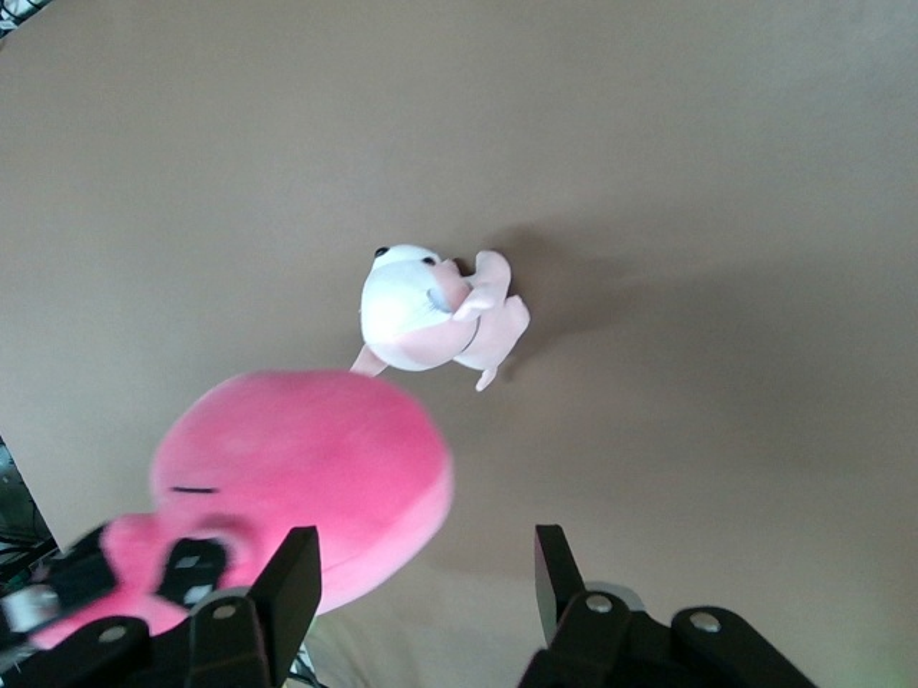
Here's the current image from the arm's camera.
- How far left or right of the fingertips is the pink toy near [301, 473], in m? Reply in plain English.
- In the left-right direction, the pink toy near [301, 473] is displaced from the claw by 0.054 metres left.
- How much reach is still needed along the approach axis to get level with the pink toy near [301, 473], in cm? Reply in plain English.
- The pink toy near [301, 473] lies ahead of the gripper tips, along the gripper axis, by 6.2 centimetres.
